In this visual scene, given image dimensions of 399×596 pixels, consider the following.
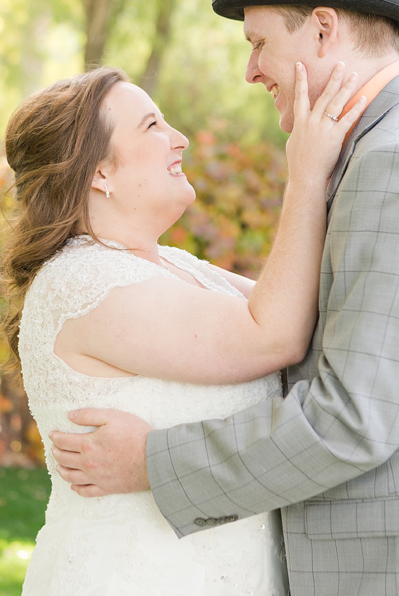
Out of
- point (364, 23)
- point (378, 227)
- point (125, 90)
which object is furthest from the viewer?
point (125, 90)

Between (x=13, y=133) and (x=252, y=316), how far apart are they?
1.03 meters

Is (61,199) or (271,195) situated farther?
(271,195)

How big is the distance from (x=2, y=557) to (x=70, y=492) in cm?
323

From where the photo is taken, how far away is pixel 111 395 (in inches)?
85.7

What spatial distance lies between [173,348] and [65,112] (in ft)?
2.78

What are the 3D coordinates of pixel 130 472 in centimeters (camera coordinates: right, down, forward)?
(-18, 45, 211)

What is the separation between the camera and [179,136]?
2.54 meters

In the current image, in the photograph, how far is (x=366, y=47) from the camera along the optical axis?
82.8 inches

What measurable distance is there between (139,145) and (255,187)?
13.8 feet

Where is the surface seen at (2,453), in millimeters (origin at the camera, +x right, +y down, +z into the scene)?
(-1710, 1349, 7025)

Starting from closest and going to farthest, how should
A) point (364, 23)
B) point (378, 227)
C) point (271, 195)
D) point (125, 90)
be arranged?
point (378, 227), point (364, 23), point (125, 90), point (271, 195)

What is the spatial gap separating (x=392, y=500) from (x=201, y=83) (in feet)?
35.5

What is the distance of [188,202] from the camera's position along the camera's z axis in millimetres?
2480

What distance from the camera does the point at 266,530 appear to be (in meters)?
2.22

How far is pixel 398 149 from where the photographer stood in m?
1.78

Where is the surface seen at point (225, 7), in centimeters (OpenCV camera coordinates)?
(7, -85, 228)

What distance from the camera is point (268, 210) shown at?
6.57 metres

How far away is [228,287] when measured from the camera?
2.76 m

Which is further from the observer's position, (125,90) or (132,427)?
(125,90)

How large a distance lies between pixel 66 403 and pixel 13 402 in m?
4.86

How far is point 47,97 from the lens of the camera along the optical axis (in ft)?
8.11
